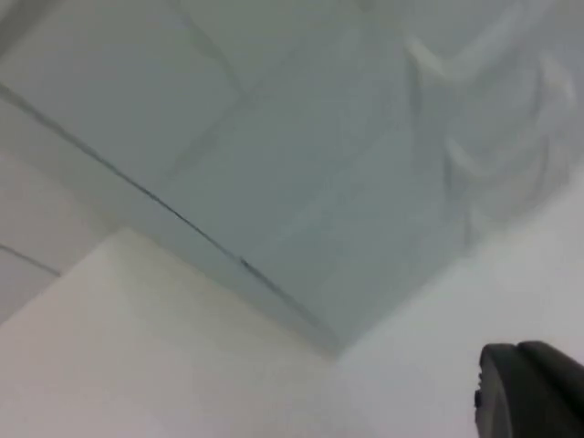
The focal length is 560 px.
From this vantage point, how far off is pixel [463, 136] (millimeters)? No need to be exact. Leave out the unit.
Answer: 317
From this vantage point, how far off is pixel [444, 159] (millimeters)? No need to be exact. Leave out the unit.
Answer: 323
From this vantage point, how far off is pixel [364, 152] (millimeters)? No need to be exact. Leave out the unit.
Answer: 282
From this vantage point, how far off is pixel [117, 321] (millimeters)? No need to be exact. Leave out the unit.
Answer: 549
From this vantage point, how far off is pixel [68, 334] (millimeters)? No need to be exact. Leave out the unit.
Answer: 569
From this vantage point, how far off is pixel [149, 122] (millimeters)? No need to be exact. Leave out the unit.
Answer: 206
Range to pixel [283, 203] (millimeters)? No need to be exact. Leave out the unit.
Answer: 278
